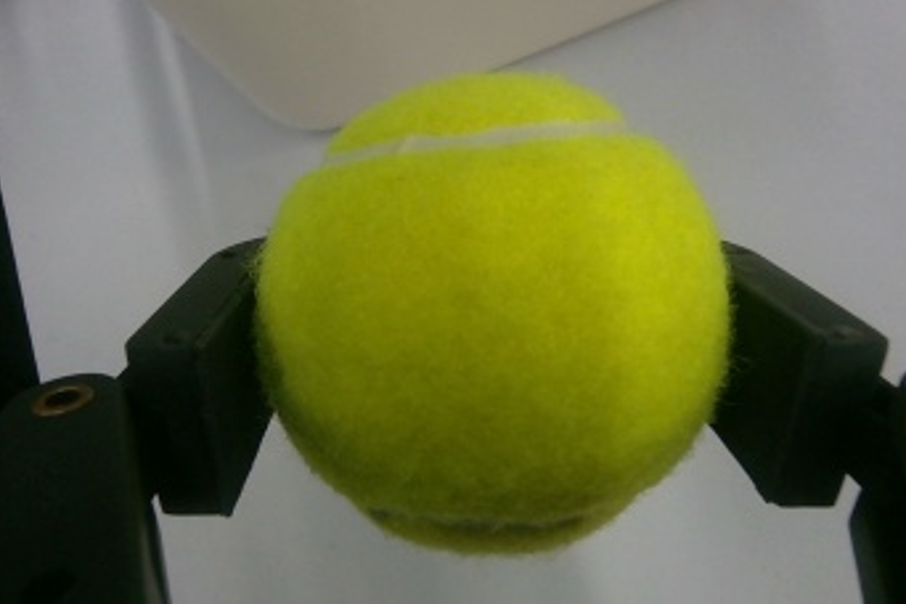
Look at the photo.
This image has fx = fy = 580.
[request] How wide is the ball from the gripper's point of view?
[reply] 6.3 cm, roughly.
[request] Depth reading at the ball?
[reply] Its depth is about 6.6 cm.
